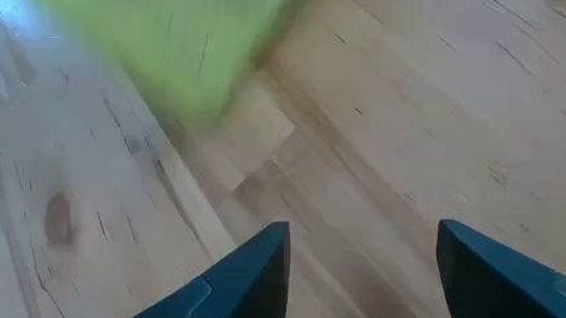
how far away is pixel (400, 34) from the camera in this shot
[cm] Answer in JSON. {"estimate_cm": 15}
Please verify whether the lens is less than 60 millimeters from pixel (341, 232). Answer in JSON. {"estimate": false}
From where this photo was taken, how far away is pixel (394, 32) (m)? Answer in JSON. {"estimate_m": 0.15}
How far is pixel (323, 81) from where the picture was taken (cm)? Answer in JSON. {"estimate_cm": 16}
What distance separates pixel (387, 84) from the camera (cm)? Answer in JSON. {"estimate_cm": 15}
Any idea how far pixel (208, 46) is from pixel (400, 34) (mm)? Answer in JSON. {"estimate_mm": 87}
